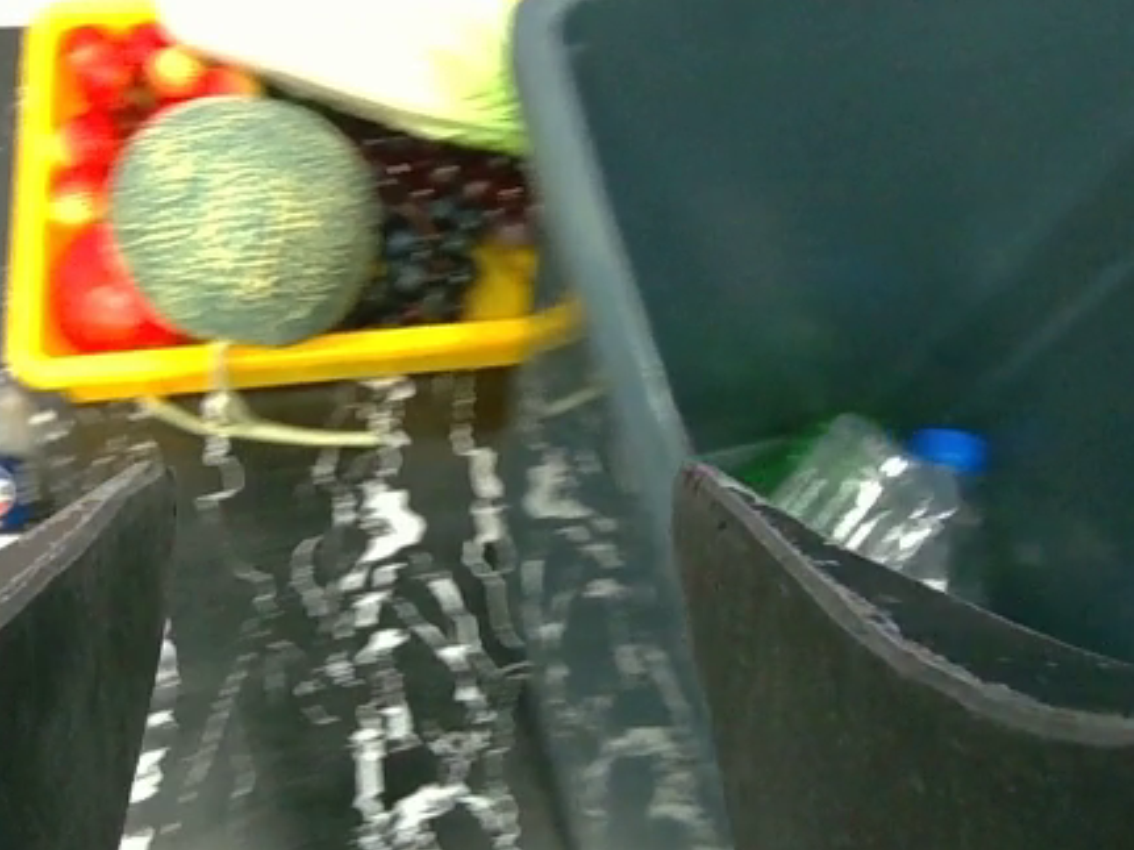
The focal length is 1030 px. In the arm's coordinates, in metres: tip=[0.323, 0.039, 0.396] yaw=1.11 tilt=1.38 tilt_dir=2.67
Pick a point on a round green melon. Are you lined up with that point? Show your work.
Round green melon: pixel (246, 211)
Spot straight below the gripper: (403, 797)
Offset right in the picture ≈ -0.069 m
Offset up in the picture ≈ 0.205 m
Picture right, in the arm's axes = (cos(yaw), sin(yaw)) = (cos(1.11), sin(1.11)) = (0.445, 0.896)
Picture up, in the arm's axes = (-sin(yaw), cos(yaw)) = (-0.896, 0.445)
Move = offset right · picture right + offset up · picture up = -0.069 · (0.445, 0.896) + 0.205 · (-0.896, 0.445) = (-0.214, 0.029) m
Goal = tip + move = (0.323, 0.039) + (-0.214, 0.029) = (0.109, 0.068) m
Distance to move = √((-0.214)² + 0.029²) = 0.216 m
Lined up (within 0.02 m)? 0.216 ≥ 0.02, so no
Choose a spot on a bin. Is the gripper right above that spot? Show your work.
Bin: pixel (916, 172)
Spot straight below the gripper: (403, 797)
Offset right in the picture ≈ 0.174 m
Offset up in the picture ≈ 0.173 m
Picture right, in the arm's axes = (cos(yaw), sin(yaw)) = (cos(1.11), sin(1.11)) = (0.445, 0.896)
Picture up, in the arm's axes = (-sin(yaw), cos(yaw)) = (-0.896, 0.445)
Move = offset right · picture right + offset up · picture up = 0.174 · (0.445, 0.896) + 0.173 · (-0.896, 0.445) = (-0.078, 0.233) m
Goal = tip + move = (0.323, 0.039) + (-0.078, 0.233) = (0.245, 0.272) m
Distance to move = √((-0.078)² + 0.233²) = 0.246 m
Lined up (within 0.02 m)? 0.246 ≥ 0.02, so no
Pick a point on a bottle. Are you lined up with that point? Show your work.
Bottle: pixel (887, 501)
Spot straight below the gripper: (403, 797)
Offset right in the picture ≈ 0.222 m
Offset up in the picture ≈ 0.117 m
Picture right, in the arm's axes = (cos(yaw), sin(yaw)) = (cos(1.11), sin(1.11)) = (0.445, 0.896)
Picture up, in the arm's axes = (-sin(yaw), cos(yaw)) = (-0.896, 0.445)
Move = offset right · picture right + offset up · picture up = 0.222 · (0.445, 0.896) + 0.117 · (-0.896, 0.445) = (-0.006, 0.251) m
Goal = tip + move = (0.323, 0.039) + (-0.006, 0.251) = (0.317, 0.290) m
Distance to move = √((-0.006)² + 0.251²) = 0.251 m
Lined up (within 0.02 m)? 0.251 ≥ 0.02, so no
